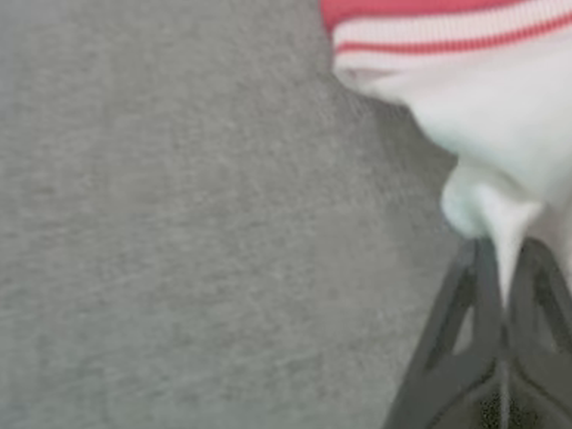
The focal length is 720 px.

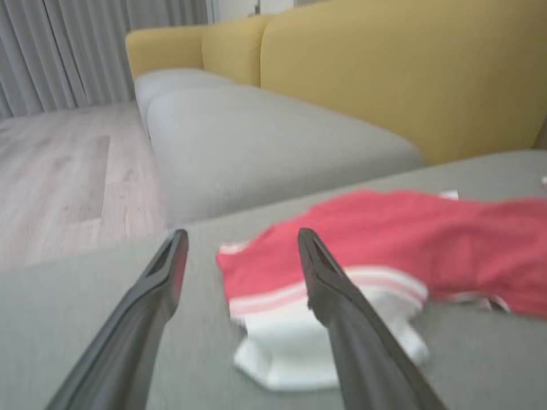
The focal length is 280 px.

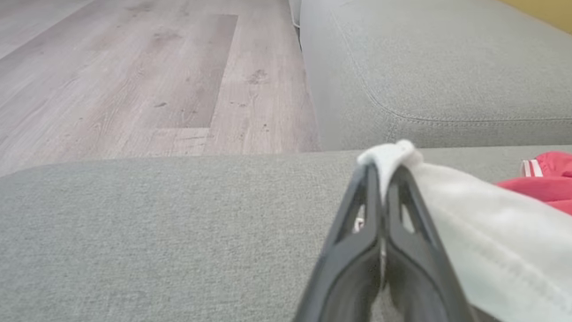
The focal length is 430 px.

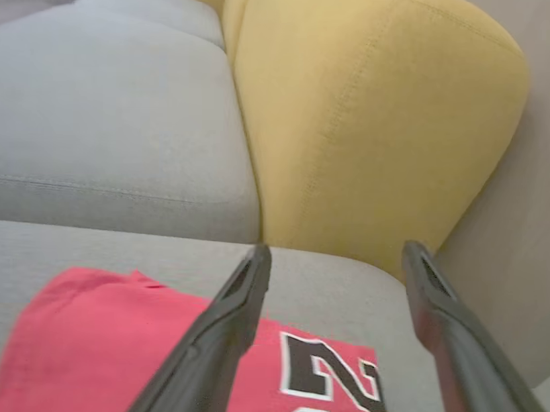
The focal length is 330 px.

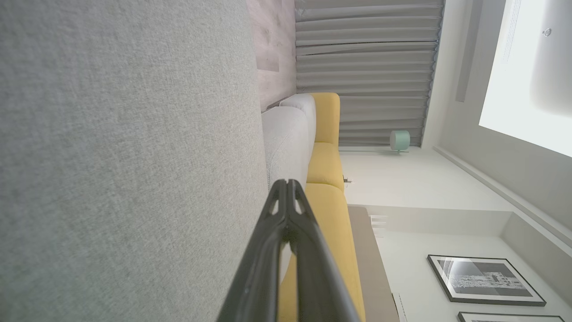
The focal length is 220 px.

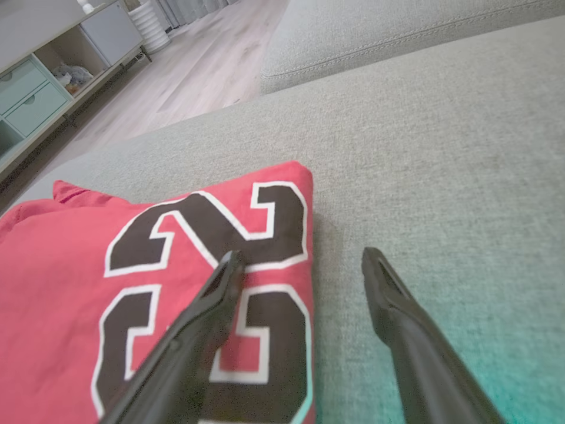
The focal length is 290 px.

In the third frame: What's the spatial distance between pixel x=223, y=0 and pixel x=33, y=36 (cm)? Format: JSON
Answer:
{"value_cm": 98.6}
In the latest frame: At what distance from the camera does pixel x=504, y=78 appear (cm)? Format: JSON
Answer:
{"value_cm": 16.6}
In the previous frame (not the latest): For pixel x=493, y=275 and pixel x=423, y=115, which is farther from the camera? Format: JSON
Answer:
{"value": "pixel x=423, y=115"}
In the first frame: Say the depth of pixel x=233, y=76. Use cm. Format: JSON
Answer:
{"value_cm": 15.4}
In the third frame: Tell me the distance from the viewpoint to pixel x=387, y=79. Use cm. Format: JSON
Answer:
{"value_cm": 59.3}
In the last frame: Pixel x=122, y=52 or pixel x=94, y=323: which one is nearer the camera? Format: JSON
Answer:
{"value": "pixel x=94, y=323"}
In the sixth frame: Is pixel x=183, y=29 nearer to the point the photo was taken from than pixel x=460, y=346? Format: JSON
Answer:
{"value": false}
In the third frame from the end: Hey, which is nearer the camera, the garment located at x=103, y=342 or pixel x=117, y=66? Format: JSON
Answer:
{"value": "garment located at x=103, y=342"}
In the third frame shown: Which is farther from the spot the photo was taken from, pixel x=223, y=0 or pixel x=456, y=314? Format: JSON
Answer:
{"value": "pixel x=223, y=0"}
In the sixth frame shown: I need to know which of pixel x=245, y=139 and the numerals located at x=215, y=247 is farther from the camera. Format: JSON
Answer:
{"value": "pixel x=245, y=139"}
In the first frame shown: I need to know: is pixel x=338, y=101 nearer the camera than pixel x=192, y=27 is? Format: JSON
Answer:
{"value": true}
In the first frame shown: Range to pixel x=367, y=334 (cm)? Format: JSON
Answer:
{"value_cm": 10.9}
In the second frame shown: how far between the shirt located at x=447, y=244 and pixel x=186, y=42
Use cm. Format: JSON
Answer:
{"value_cm": 270.3}
